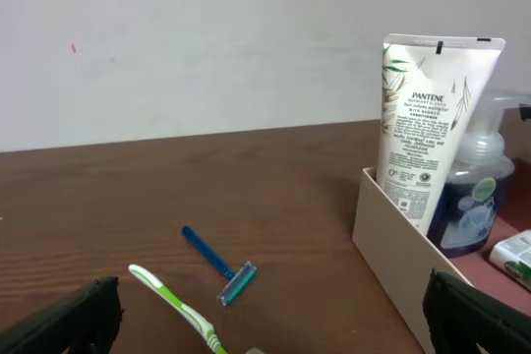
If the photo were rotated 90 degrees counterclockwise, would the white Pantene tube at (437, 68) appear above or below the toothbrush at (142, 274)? Above.
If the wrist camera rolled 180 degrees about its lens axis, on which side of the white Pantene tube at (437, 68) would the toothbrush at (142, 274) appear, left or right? Right.
